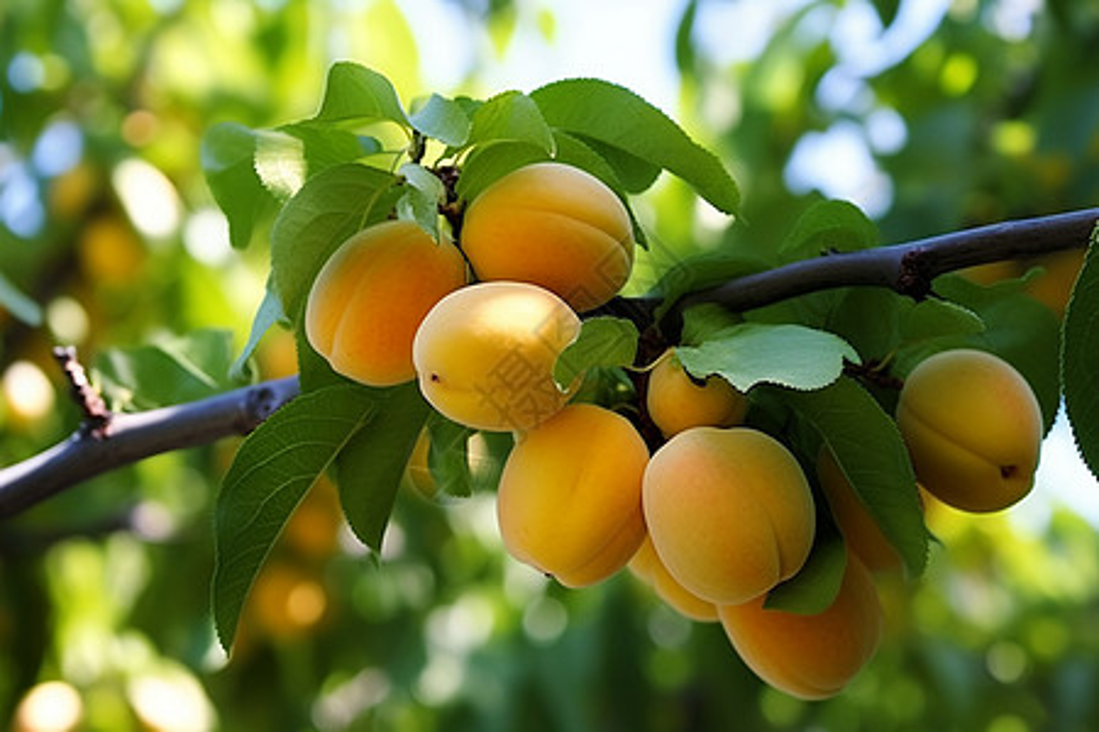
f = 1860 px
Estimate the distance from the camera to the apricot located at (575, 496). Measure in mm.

497 millimetres

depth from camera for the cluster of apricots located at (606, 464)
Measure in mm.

502 millimetres

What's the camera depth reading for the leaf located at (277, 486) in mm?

536 millimetres

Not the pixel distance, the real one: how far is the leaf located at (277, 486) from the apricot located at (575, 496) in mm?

94 millimetres

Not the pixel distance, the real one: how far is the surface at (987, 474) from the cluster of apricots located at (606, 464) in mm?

109 millimetres

